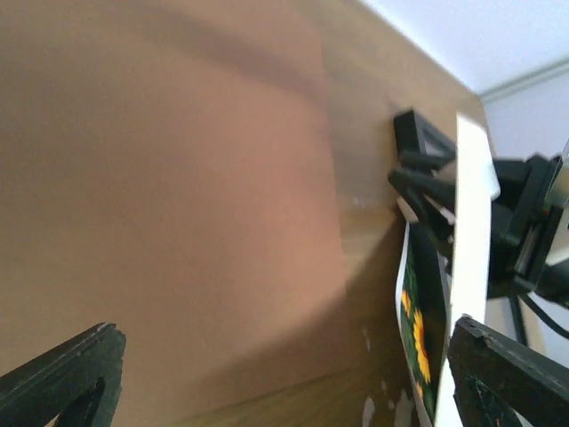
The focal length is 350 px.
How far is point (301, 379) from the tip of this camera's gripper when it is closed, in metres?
0.152

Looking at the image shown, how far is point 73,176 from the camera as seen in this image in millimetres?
158

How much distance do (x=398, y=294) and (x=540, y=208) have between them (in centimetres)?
14.1

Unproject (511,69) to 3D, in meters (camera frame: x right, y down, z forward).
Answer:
(0.497, -0.321, 0.750)

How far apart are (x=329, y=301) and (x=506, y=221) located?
13.0cm

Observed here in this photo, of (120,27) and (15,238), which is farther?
(120,27)

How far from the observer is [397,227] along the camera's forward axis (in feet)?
1.224

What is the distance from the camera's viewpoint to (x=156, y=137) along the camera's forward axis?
19.2 centimetres

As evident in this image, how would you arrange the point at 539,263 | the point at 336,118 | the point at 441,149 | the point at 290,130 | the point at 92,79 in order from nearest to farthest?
the point at 92,79, the point at 539,263, the point at 290,130, the point at 336,118, the point at 441,149

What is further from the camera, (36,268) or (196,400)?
(196,400)

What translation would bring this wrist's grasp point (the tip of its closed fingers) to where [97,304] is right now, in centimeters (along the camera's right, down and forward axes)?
(-8.3, 0.4, 5.8)

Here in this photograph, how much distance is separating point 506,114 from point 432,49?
1.216 ft

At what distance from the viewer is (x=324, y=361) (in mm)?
246

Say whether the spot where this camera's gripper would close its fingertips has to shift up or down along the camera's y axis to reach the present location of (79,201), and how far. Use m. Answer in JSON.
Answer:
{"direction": "up", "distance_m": 0.041}

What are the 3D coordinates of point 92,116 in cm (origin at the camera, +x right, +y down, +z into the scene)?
(-9.4, -4.9, 17.0)

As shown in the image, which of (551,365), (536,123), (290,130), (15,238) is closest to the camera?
(551,365)

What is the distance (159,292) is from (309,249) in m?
0.121

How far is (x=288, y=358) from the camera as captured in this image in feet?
0.735

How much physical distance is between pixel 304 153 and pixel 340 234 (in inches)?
2.92

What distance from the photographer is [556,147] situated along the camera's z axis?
2.531ft

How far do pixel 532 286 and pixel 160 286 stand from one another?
208mm

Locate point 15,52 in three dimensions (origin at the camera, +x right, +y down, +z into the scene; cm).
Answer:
(-11.8, -7.3, 15.3)

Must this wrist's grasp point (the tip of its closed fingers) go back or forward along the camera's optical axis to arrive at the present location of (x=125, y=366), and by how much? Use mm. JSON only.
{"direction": "forward", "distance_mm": 60}

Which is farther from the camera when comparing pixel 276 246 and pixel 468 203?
pixel 276 246

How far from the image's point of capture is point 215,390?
0.602 feet

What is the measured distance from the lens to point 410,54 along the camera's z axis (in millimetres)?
524

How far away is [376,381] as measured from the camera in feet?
0.940
